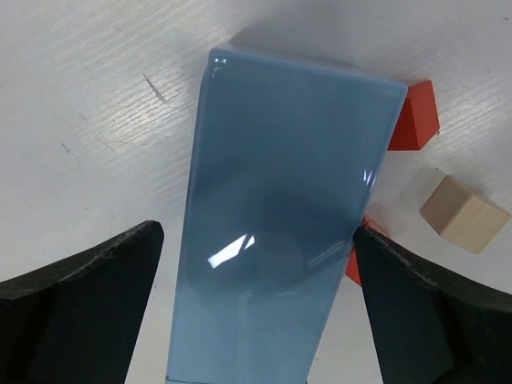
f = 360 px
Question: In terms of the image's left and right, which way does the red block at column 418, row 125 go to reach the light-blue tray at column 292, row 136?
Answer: Left.

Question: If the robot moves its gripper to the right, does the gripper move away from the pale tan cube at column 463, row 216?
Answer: No.

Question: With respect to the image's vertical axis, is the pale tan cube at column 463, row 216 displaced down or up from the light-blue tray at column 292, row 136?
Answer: Down.

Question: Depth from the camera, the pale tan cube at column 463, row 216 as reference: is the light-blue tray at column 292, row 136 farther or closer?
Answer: Closer.

